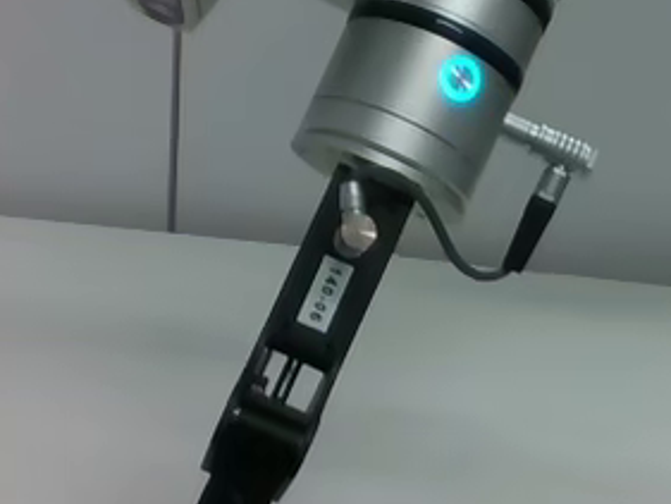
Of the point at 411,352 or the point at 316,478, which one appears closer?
the point at 316,478

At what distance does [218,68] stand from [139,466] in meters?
0.309

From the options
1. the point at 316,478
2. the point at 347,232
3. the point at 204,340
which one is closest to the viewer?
the point at 347,232

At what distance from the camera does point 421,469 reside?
560 millimetres

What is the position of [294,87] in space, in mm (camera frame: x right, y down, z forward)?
(-22, -91, 797)

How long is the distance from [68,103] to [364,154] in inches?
18.65

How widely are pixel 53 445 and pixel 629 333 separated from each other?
296 mm

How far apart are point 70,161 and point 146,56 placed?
0.253 ft

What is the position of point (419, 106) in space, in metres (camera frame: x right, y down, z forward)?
(0.021, -0.037, 0.370)

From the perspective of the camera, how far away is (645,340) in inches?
27.73

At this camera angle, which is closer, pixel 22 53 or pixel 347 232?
pixel 347 232

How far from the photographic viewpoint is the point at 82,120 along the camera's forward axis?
2.674ft

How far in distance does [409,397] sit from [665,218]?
0.248 meters

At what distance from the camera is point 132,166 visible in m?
0.822

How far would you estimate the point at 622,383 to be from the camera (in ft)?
2.135

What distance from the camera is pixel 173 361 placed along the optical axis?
642mm

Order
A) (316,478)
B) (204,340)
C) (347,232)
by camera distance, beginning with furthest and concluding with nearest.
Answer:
(204,340) → (316,478) → (347,232)

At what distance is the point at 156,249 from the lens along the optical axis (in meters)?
0.784

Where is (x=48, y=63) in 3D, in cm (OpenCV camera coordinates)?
(-15.7, -10.4, 80.5)

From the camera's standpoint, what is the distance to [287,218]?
2.704ft

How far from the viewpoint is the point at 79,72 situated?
806mm

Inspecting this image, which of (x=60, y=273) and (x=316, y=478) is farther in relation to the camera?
(x=60, y=273)

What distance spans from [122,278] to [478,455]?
24.3cm
